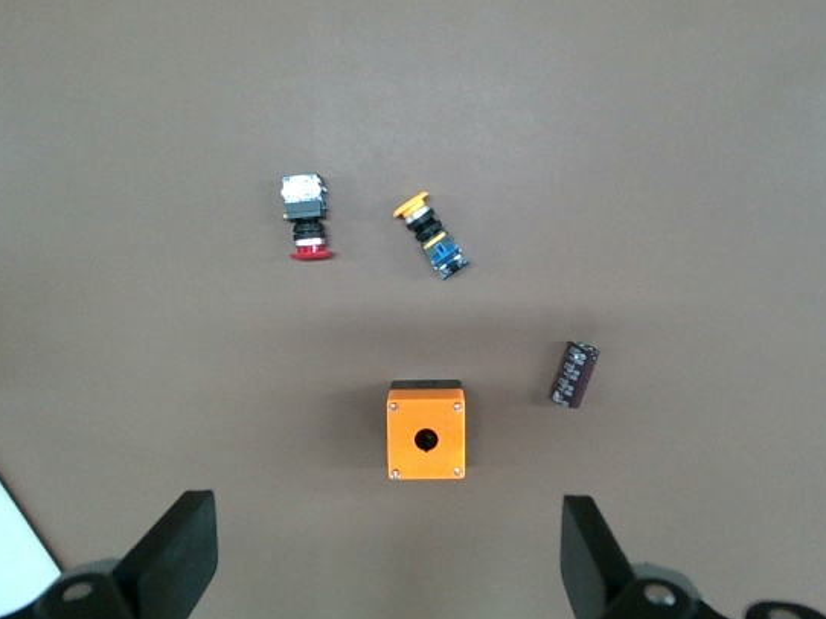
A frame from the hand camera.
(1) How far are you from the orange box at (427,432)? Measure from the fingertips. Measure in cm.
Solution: 39.8 centimetres away.
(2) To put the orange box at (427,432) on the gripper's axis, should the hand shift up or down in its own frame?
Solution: The gripper should go down.
